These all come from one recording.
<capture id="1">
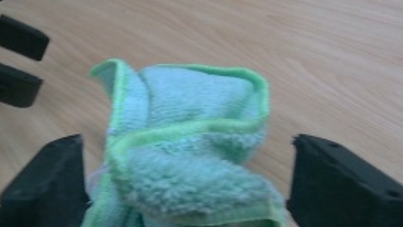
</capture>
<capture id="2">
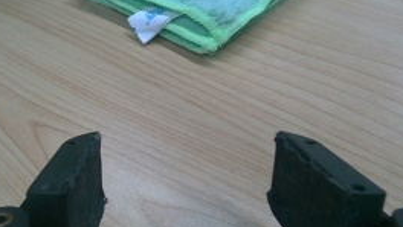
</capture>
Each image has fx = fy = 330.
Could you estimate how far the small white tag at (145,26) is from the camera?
196 mm
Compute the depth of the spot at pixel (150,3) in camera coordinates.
198 mm
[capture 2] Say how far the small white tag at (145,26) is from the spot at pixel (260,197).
120 mm
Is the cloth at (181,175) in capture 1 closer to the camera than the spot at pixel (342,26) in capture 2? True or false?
true
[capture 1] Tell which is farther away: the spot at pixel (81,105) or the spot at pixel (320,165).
the spot at pixel (81,105)
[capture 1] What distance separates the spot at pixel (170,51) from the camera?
316 mm
